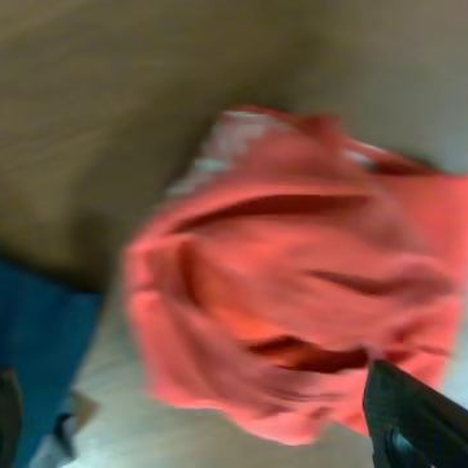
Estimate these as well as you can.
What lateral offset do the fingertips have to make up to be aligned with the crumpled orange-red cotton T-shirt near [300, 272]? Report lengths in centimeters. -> right by 5.8 cm
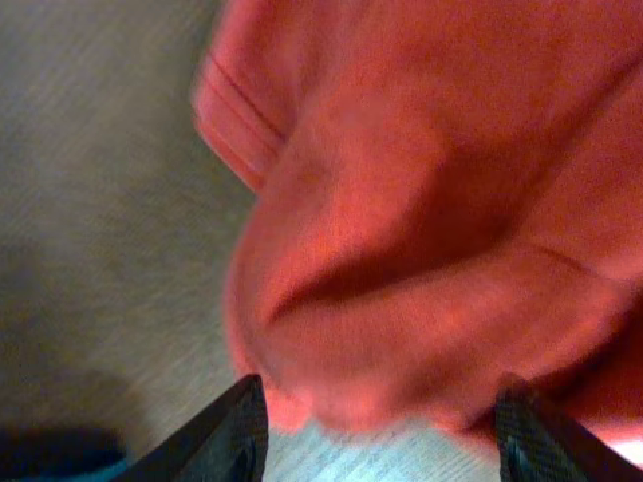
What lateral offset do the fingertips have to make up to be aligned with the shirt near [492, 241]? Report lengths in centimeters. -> right by 3.7 cm
